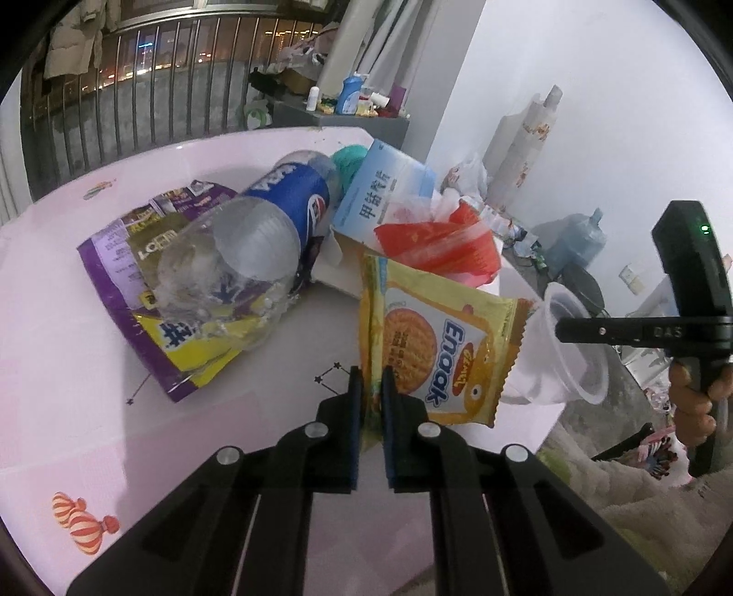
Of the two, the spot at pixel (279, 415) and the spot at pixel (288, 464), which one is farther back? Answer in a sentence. Comparing how far the spot at pixel (279, 415) and the spot at pixel (288, 464) are from the camera, the farther is the spot at pixel (279, 415).
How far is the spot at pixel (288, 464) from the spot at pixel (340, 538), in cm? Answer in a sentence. A string stretched from the spot at pixel (288, 464) to the spot at pixel (340, 538) would measure 8.4cm.
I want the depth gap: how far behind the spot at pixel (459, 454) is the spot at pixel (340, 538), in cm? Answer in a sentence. The difference in camera distance, the spot at pixel (340, 538) minus the spot at pixel (459, 454), is 3.9cm.
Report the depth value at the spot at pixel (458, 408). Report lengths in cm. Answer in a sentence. The spot at pixel (458, 408) lies at roughly 14.1cm from the camera.
